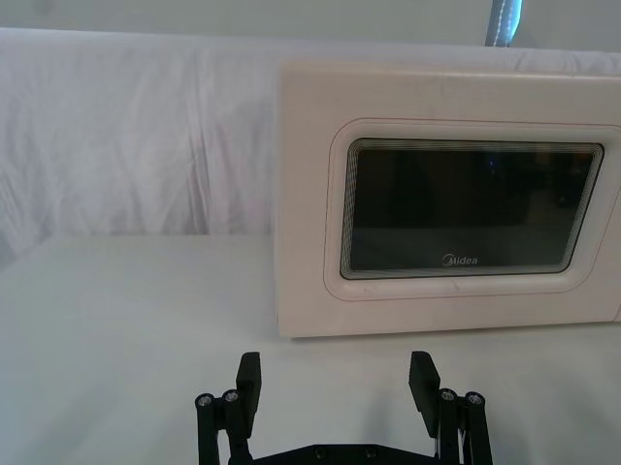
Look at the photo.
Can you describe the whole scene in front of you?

A pale microwave with a dark window stands on a plain white surface, towards the right and running out of view. A wrinkled white cloth hangs behind it, with a plain greyish area above. The two black fingers of my gripper are open at the bottom of the view.

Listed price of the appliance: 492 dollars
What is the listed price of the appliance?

492 dollars

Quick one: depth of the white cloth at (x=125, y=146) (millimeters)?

623 mm

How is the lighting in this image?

Rather dim and flat

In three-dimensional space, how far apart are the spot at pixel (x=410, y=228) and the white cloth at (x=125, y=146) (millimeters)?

505 mm

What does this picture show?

A pale pinkish Midea microwave sits on a white surface in front of a white cloth, with black gripper fingers at the bottom of the view.

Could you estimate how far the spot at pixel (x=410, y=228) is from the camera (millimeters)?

334 mm

